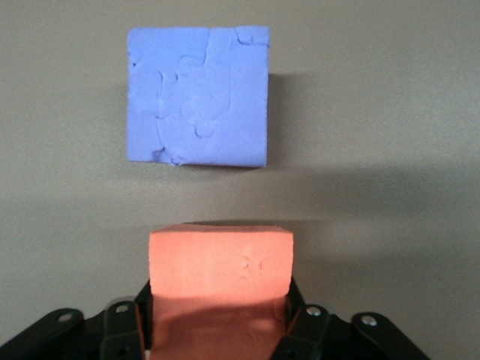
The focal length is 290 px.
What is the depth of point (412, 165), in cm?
17.5
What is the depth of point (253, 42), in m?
0.12
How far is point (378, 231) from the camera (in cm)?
17.8
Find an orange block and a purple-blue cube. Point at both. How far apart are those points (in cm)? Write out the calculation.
Orange block: pixel (220, 277), depth ≈ 12.8 cm
Purple-blue cube: pixel (199, 79), depth ≈ 12.4 cm
Difference across the image ≈ 8.7 cm
Depth difference = 12.8 − 12.4 = 0.4 cm
Distance = √(difference across the image² + depth difference²) = √(8.7² + 0.4²) = 8.7 cm
